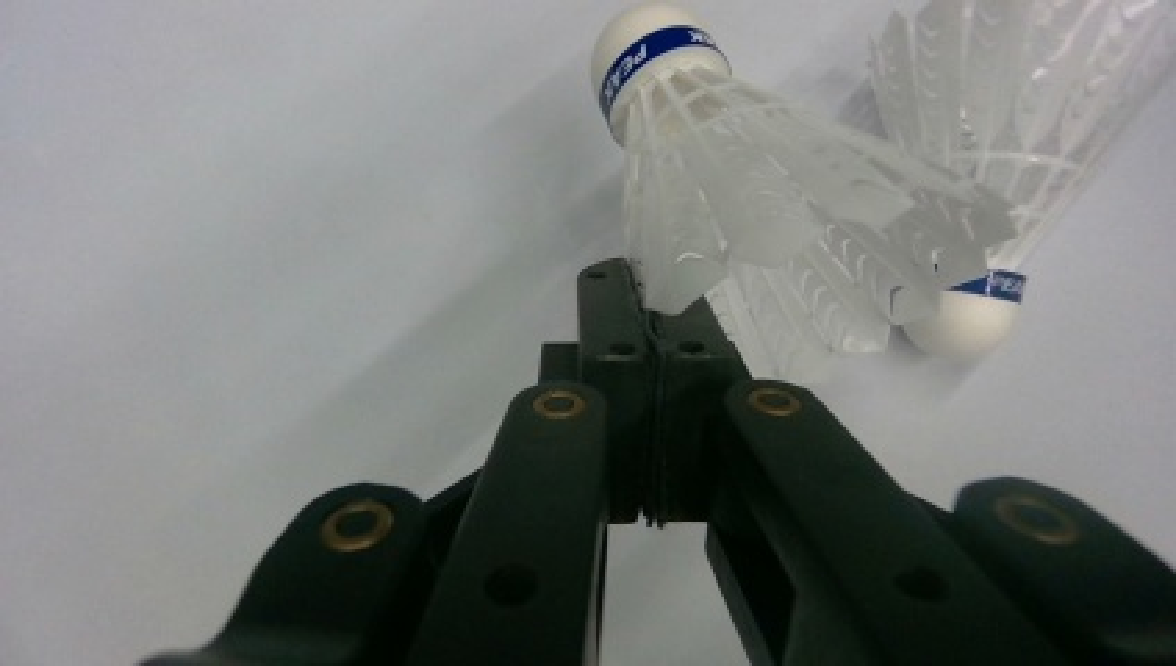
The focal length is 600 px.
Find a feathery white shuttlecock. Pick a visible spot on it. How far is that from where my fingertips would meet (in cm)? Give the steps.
Where the fingertips would meet: pixel (614, 307), depth: about 10.8 cm
Feathery white shuttlecock: pixel (789, 217), depth: about 9.2 cm
Forward = object depth - fingertip depth = 9.2 - 10.8 = -1.6 cm
Right of the fingertips: about 2.6 cm
Down from the fingertips: about -1.3 cm
Distance = sqrt(forward^2 + right^2 + down^2) = sqrt((-1.6)^2 + 2.6^2 + (-1.3)^2) = 3.3 cm
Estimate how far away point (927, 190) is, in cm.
9.3
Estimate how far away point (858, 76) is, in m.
0.18
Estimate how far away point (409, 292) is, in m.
0.15
